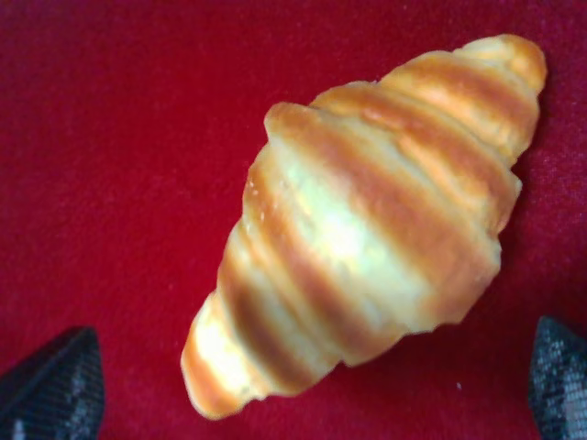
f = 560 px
By what amount is point (71, 69) deeper than point (404, 309)? Give it in cm. A rough figure will do.
4 centimeters
What's the length of the vector from point (157, 254) to point (530, 30)? Give it in cm. A rough figure will do.
15 centimeters
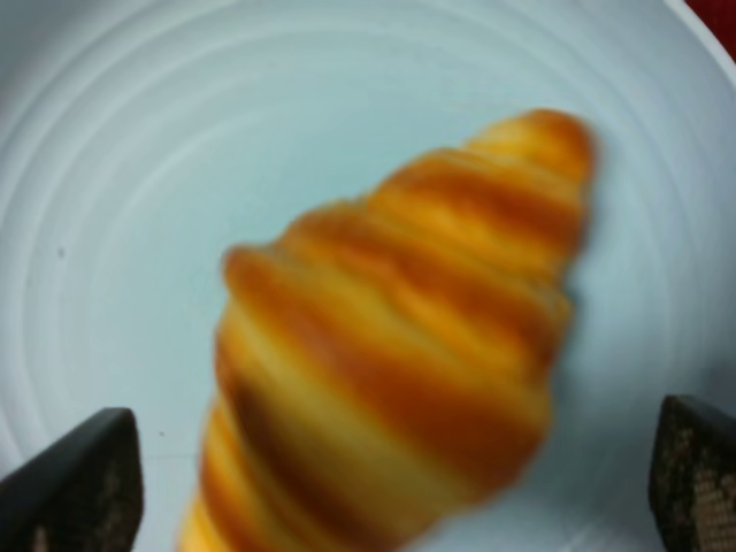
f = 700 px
By what amount is point (259, 178) deeper than point (313, 381)? Give it in cm. A rough figure will do.
3 centimeters
What's the length of the vector from point (259, 178) to point (313, 381)? Give it in cm. A rough figure will do.
6 centimeters
